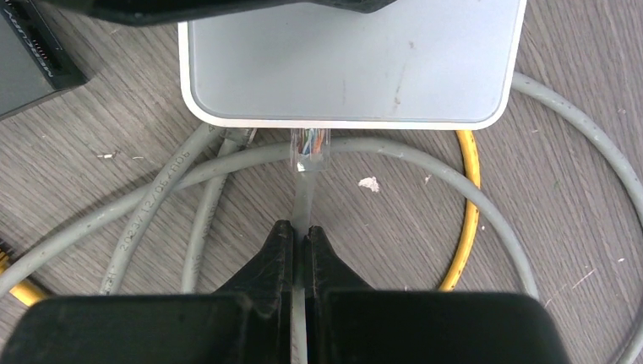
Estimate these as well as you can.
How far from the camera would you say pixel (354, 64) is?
The estimated depth of pixel (354, 64) from the camera is 0.111 metres.
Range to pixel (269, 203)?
From the look of it, pixel (269, 203) is 0.152 metres from the camera.
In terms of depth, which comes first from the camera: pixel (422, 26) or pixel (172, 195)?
Of pixel (422, 26) and pixel (172, 195), the shallower in depth is pixel (422, 26).
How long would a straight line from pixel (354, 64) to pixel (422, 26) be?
A straight line from pixel (354, 64) to pixel (422, 26) would be 0.023 metres long.
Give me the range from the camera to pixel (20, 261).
Relative to the camera, pixel (20, 261) sits at a depth of 0.122 metres.
